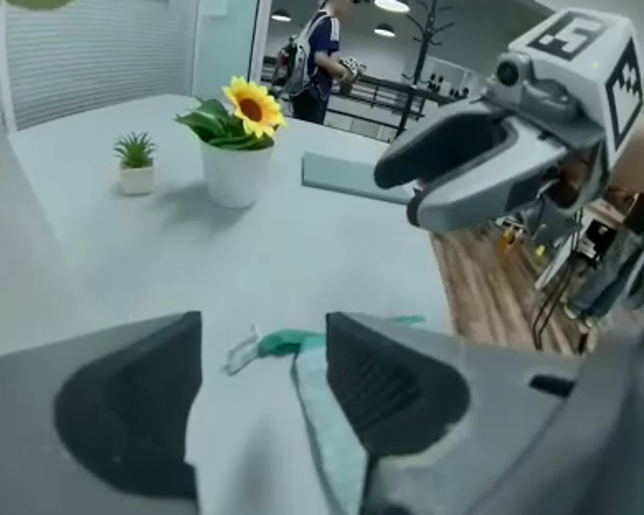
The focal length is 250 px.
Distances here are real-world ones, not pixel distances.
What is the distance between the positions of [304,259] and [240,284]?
84 mm

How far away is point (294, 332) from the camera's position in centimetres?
20.9

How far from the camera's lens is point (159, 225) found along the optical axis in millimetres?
265

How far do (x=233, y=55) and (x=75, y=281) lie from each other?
213.7 centimetres

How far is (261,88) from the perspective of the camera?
10.23 inches

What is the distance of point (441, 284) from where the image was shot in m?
0.332

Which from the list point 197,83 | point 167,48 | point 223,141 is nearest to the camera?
point 223,141

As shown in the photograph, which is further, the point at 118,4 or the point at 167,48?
the point at 167,48

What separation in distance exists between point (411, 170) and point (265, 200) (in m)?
0.250

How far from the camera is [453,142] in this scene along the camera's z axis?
0.557ft

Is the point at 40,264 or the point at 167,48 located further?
the point at 167,48

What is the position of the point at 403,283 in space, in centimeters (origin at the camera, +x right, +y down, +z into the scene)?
(10.0, 3.3, 31.6)

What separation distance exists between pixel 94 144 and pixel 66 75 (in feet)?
1.927

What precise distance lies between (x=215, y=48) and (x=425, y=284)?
1.931 m

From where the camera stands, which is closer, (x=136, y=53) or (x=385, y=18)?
(x=136, y=53)

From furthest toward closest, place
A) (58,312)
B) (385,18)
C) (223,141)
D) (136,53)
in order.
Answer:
1. (385,18)
2. (136,53)
3. (223,141)
4. (58,312)

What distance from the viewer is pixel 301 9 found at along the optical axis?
7.678ft

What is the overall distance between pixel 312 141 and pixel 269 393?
2.021 ft

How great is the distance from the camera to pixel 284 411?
17.8 centimetres

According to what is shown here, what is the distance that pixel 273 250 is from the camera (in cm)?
29.7

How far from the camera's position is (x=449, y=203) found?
0.126 metres

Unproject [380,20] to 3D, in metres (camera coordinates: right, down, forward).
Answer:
(1.070, -3.358, 2.653)

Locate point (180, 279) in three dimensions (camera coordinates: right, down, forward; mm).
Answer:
(-137, 28, 227)
